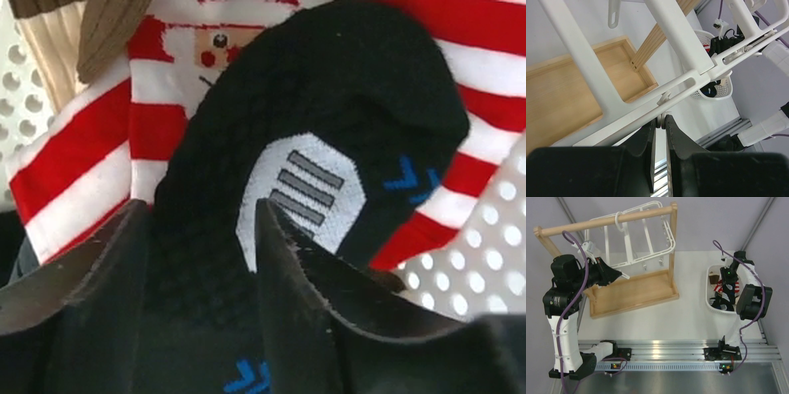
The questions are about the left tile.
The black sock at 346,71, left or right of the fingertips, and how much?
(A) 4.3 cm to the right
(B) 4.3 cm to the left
(A) 4.3 cm to the right

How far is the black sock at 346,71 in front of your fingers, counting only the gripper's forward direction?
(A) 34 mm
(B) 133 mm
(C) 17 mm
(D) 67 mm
(A) 34 mm

